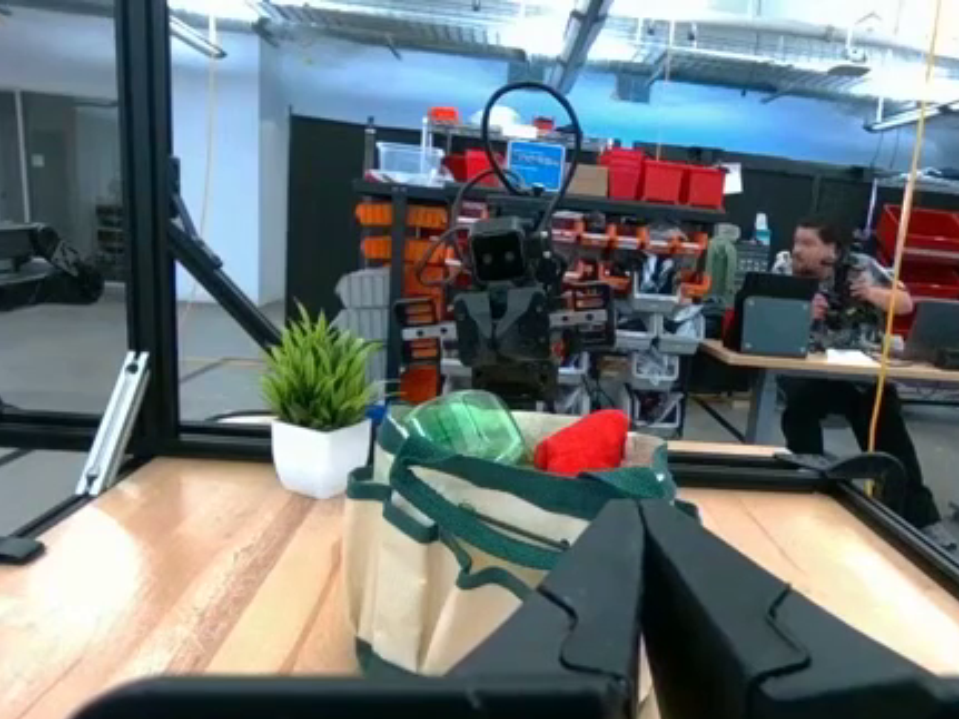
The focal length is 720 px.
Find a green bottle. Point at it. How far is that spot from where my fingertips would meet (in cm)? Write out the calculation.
Where the fingertips would meet: pixel (637, 527), depth ≈ 10.9 cm
Green bottle: pixel (463, 421), depth ≈ 40.9 cm
Forward = object depth - fingertip depth = 40.9 - 10.9 = 30.0 cm
Right of the fingertips ≈ -6.9 cm
Down from the fingertips ≈ -0.8 cm
Straight-line distance = √(forward² + right² + down²) = √(30.0² + (-6.9)² + (-0.8)²) = 30.8 cm
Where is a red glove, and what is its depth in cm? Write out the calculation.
Position in the image: (584, 448)
Edges: (537, 451), (625, 436)
Apparent size = √((625 - 537)² + (451 - 436)²) = 89 px
Real size ≈ 5.2 cm
Depth = focal length · real size / apparent size = 720 · 5.2 / 89 = 42.1 cm
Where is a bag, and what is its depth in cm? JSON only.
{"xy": [463, 524], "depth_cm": 35.3}
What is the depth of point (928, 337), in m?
2.52
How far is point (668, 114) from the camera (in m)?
5.21
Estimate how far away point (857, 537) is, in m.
0.69
